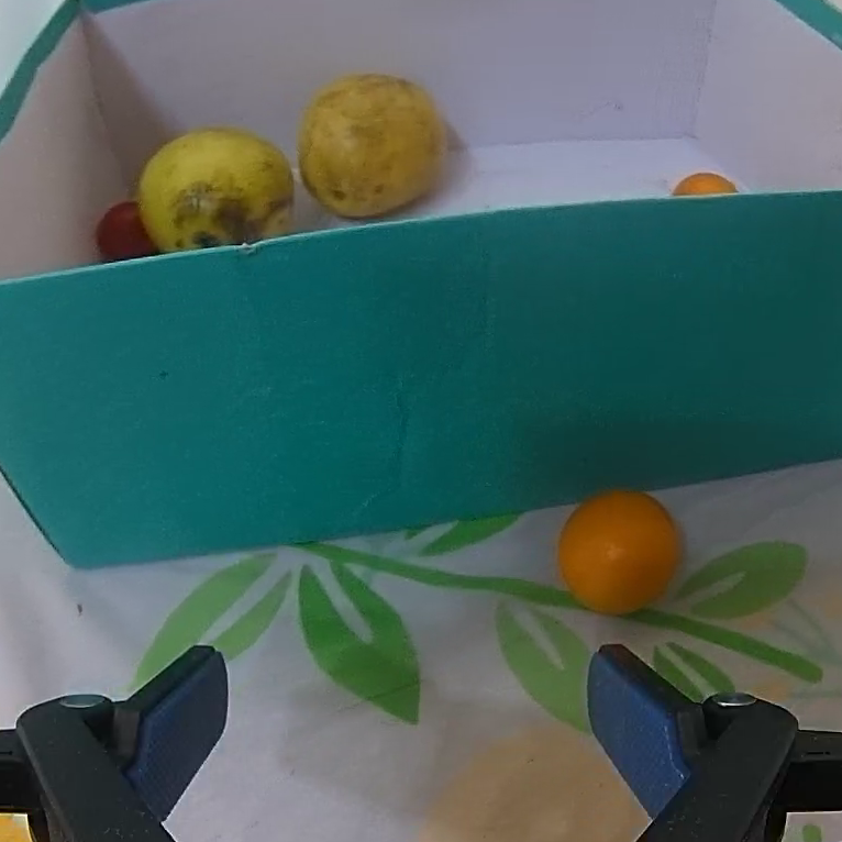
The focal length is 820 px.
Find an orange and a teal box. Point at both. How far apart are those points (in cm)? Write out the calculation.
Orange: at (618, 541), depth ≈ 20.3 cm
Teal box: at (556, 332), depth ≈ 18.0 cm
Difference in the image plane ≈ 5.3 cm
Depth difference = 20.3 − 18.0 = 2.3 cm
Straight-line distance = √(difference in the image plane² + depth difference²) = √(5.3² + 2.3²) = 5.8 cm
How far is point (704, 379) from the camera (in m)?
0.202
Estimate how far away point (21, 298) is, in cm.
15.1
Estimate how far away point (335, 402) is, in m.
0.189
